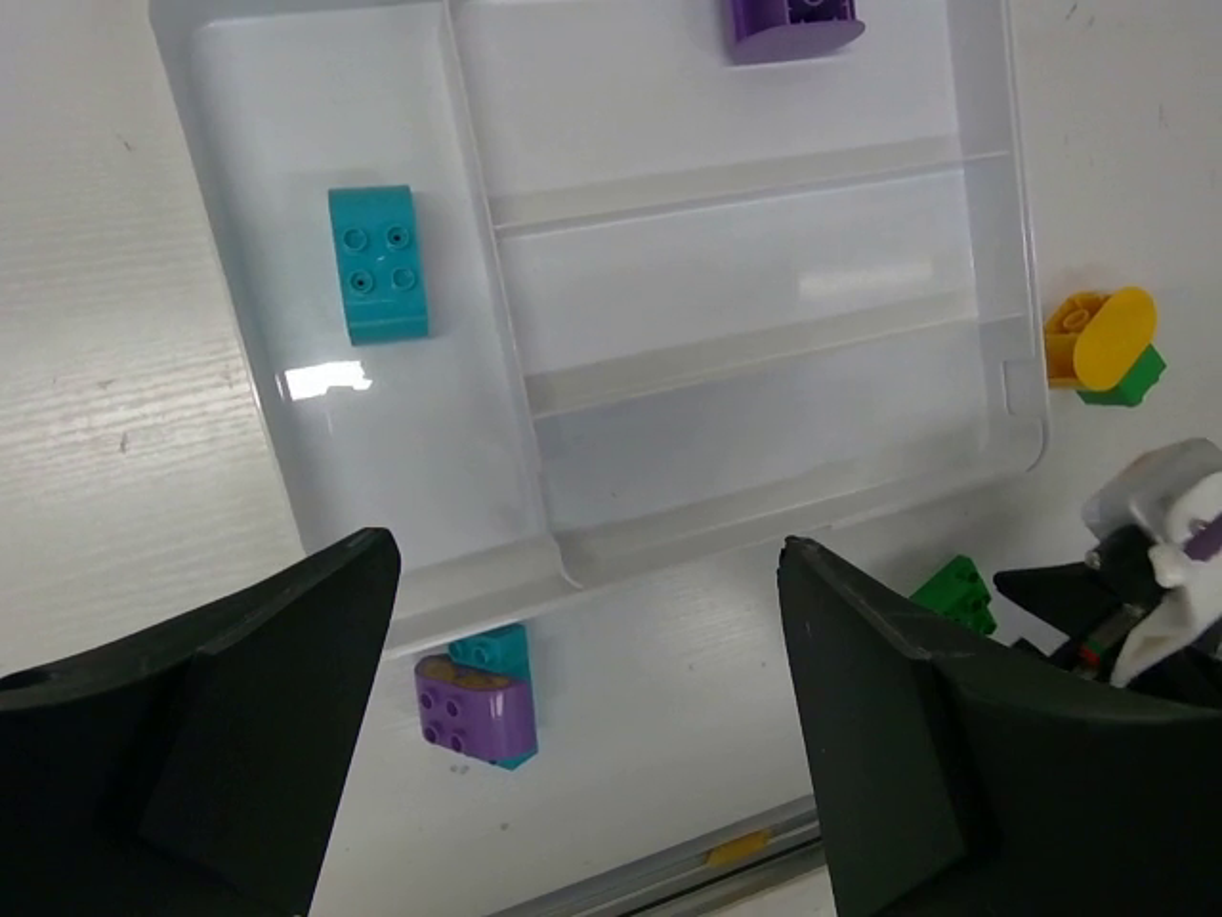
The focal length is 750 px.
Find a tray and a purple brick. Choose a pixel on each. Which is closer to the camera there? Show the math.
Tray: pixel (736, 316), depth ≈ 37.3 cm
Purple brick: pixel (478, 715), depth ≈ 31.7 cm
Compare the depths: 31.7 < 37.3
Answer: purple brick
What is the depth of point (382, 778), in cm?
35.8
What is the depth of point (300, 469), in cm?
32.8
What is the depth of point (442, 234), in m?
0.332
